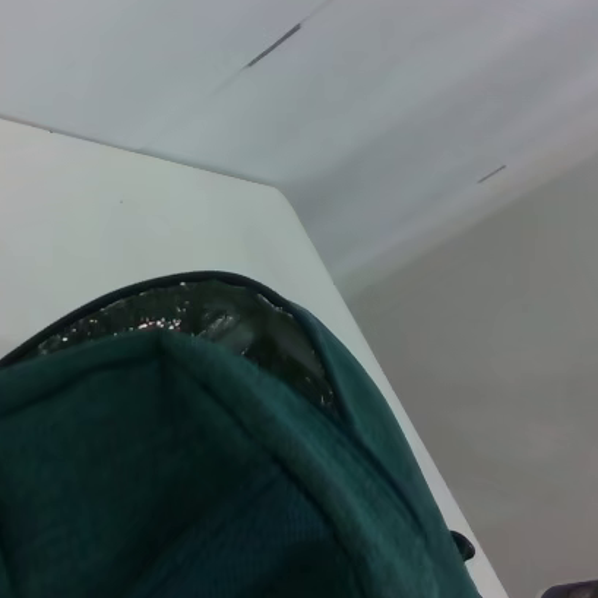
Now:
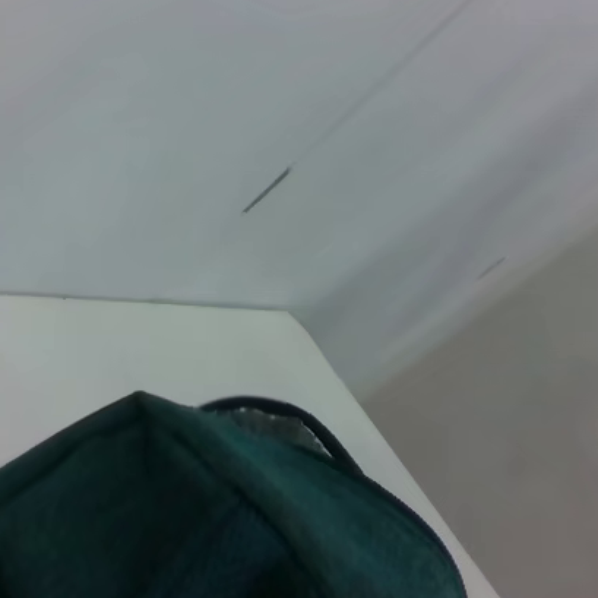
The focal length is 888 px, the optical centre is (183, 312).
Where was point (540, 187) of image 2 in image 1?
[550, 91]
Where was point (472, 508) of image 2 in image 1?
[434, 412]
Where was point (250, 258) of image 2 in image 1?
[246, 119]
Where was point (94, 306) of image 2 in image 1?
[80, 145]
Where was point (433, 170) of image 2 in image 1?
[445, 51]
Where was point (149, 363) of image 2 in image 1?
[131, 211]
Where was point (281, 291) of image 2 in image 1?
[274, 163]
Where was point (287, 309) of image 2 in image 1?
[275, 184]
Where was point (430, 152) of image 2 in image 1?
[445, 29]
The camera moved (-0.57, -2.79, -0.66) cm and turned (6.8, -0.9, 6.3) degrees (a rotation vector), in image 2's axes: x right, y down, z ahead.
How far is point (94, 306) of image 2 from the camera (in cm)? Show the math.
Same point in image 1: (80, 145)
Lens distortion: small
With the camera's turn undone = (80, 145) rotated by (-6.8, 0.9, -6.3) degrees = (84, 264)
Parallax in y = 264 - 306 = -42 px
Pixels from centre = 264 - 312 = -48 px
Depth = (focal length * move down - pixels from centre * move ahead) / parallax = (888 * (-2.79) - (-48) * (-0.66)) / (-42) = (-2477.52 - 31.68) / (-42) = -2509.2 / (-42) = 59.7 cm
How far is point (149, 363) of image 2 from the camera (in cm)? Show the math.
Same point in image 1: (131, 211)
Lens distortion: small
With the camera's turn undone = (131, 211) rotated by (-6.8, 0.9, -6.3) degrees = (140, 322)
Parallax in y = 322 - 363 = -41 px
Pixels from centre = 322 - 312 = 10 px
Depth = (focal length * move down - pixels from centre * move ahead) / parallax = (888 * (-2.79) - 10 * (-0.66)) / (-41) = (-2477.52 - (-6.6)) / (-41) = -2470.92 / (-41) = 60.3 cm
